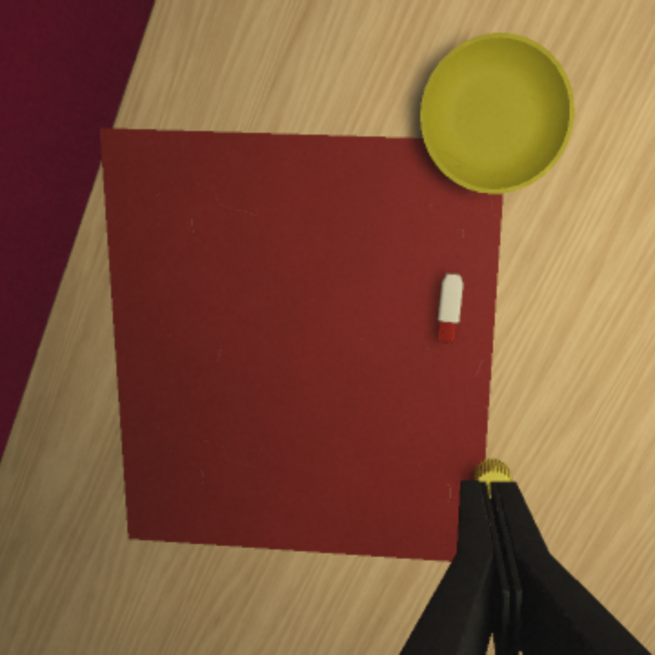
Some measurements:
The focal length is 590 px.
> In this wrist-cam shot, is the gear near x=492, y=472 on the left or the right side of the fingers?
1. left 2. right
2.
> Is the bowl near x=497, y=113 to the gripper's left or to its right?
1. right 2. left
1.
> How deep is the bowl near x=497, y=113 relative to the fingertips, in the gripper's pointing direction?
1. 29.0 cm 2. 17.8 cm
1.
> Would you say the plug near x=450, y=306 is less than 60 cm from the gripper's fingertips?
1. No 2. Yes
2.
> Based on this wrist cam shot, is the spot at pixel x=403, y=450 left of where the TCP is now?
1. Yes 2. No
1.
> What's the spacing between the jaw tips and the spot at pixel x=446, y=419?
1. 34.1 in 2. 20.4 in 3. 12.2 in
3.
